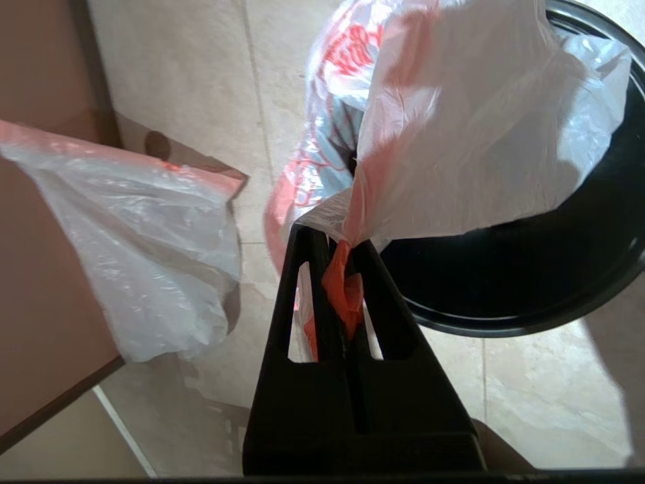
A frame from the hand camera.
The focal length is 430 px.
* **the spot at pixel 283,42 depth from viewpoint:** 61.5 cm
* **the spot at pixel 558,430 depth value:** 64.3 cm
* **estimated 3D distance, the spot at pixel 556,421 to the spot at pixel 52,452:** 101.4 cm
